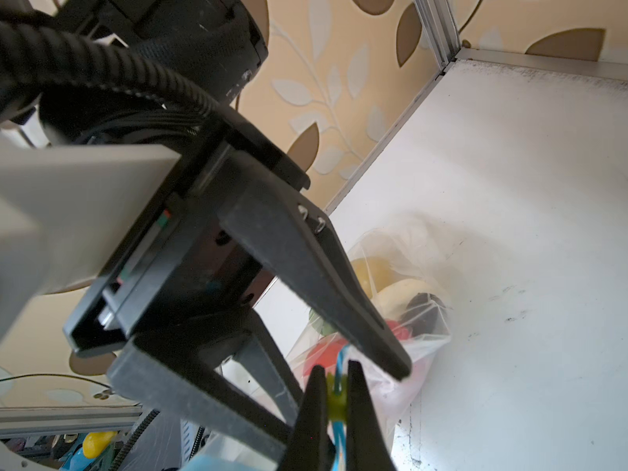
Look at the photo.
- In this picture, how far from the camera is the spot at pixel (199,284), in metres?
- 0.108 metres or so.
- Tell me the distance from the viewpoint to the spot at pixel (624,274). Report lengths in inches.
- That's 8.5 inches.
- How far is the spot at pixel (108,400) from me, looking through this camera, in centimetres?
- Somewhere near 64.3 centimetres.
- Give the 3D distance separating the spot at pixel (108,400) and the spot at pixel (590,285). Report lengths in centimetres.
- Straight line: 88.2 centimetres.
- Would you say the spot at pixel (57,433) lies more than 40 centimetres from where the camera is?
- Yes
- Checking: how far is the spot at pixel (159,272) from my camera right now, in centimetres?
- About 9.4 centimetres.
